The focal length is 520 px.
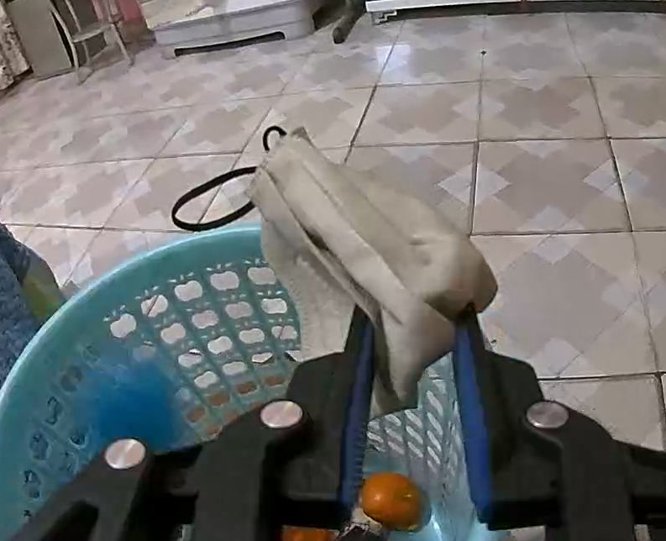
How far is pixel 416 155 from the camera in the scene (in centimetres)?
114.7

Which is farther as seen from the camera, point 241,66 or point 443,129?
point 241,66

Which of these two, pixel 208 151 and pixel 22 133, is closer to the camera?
pixel 208 151

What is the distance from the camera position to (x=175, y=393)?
33.4 centimetres

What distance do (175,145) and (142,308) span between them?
1283 millimetres

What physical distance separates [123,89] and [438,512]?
81.61 inches

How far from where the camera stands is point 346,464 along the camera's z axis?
7.4 cm

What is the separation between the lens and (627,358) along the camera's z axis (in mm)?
681

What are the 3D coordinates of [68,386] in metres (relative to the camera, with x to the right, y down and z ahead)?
(-0.155, 0.073, 0.270)

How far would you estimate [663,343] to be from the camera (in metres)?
0.677

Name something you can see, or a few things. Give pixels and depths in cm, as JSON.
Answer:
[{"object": "beige cloth", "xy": [376, 244], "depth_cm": 11.7}]

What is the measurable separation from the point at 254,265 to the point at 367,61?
56.77 inches

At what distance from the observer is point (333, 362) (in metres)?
0.098

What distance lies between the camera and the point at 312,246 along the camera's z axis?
0.130 meters

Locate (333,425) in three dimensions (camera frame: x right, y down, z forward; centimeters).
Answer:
(0.0, 2.5, 8.1)

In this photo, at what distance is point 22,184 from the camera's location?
159.7 centimetres

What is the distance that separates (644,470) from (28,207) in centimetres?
175.5

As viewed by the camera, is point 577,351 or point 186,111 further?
point 186,111
